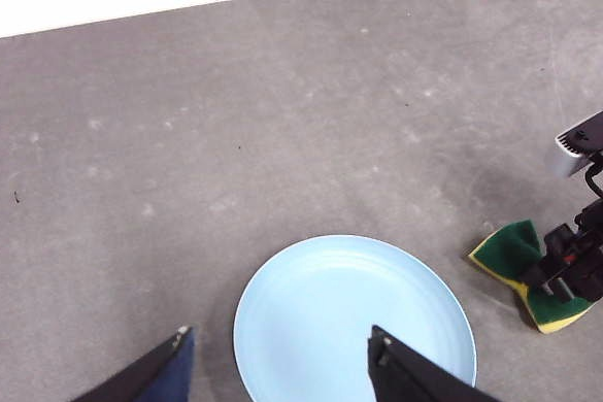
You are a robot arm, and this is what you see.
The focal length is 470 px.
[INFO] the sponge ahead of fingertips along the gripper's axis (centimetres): 30
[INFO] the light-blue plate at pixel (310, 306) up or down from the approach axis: down
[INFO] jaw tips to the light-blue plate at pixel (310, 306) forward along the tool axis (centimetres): 27
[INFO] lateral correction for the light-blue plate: right
